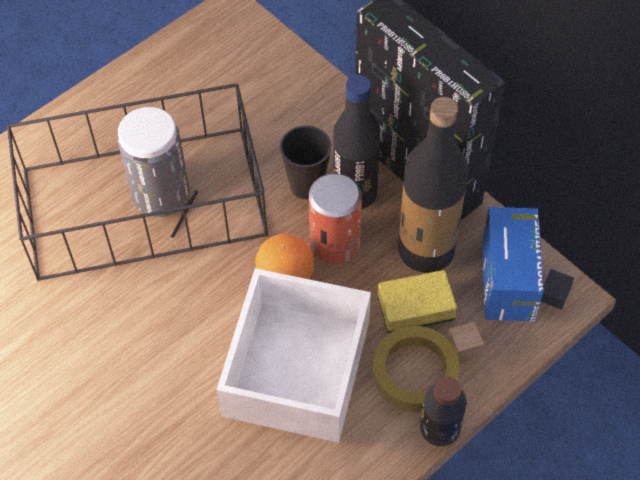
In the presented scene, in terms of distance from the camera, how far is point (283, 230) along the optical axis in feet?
5.29

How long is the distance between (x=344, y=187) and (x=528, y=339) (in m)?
0.30

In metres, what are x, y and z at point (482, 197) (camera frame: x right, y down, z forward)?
(0.219, -0.057, 1.616)

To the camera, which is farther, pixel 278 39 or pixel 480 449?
pixel 480 449

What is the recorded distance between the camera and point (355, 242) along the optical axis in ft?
5.11

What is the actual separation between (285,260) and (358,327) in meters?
0.14

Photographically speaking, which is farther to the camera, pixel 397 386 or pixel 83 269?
pixel 83 269

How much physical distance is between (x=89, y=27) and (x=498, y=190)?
1.06 m

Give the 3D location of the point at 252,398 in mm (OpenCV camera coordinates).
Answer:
(-79, 185, 1400)

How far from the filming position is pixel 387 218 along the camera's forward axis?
1.62 meters

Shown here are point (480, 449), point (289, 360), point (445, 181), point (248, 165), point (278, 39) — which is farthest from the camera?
point (480, 449)

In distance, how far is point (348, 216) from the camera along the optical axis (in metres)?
1.49

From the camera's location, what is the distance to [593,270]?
225.5 cm

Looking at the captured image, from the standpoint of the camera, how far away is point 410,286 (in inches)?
60.03

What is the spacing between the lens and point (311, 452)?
1.44 meters

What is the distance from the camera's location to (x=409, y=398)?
4.772 feet

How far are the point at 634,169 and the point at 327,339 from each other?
71.7 cm
